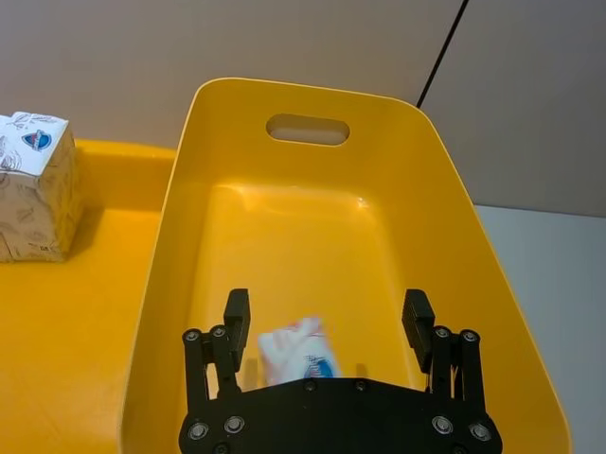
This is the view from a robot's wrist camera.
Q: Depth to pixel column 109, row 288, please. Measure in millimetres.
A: around 296 mm
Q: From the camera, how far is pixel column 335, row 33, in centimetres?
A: around 29.1 cm
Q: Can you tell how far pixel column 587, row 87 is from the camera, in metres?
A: around 0.334 m
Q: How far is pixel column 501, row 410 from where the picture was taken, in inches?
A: around 8.4 in
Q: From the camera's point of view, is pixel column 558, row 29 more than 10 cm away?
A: yes
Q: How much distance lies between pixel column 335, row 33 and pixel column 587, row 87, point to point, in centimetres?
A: around 23.7 cm
